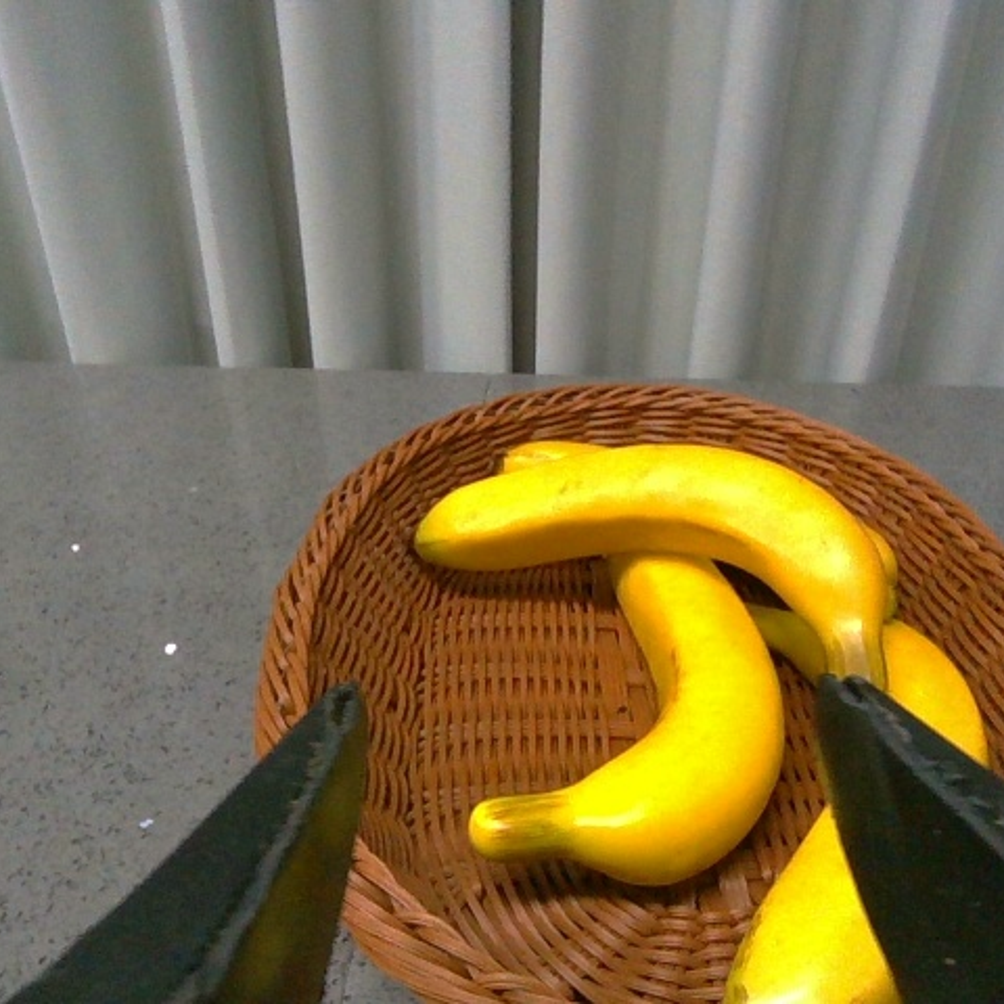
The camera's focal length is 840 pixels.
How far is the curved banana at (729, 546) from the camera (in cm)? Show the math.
Real span ≈ 15.7 cm
Endpoints: (487, 479), (888, 590)
Apparent span = sqrt((888 - 487)^2 + (590 - 479)^2) = 416 px
Depth = focal length * real span / apparent span = 840 * 15.7 / 416 = 31.7 cm
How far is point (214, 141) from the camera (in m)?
0.586
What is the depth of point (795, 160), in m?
0.577
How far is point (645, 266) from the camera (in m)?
0.625
